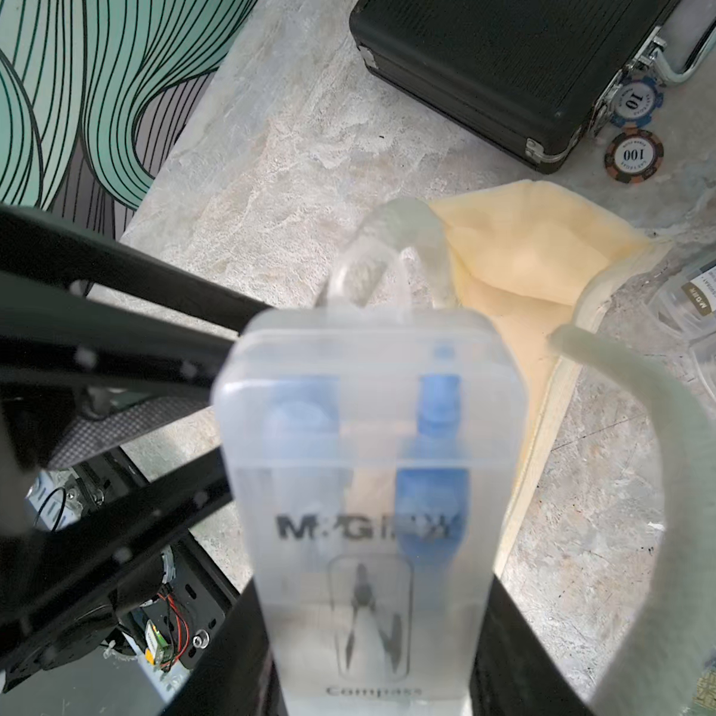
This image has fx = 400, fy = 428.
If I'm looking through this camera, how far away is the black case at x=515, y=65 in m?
0.290m.

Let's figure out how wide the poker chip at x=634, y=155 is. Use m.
0.040m.

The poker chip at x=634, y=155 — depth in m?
0.318m.

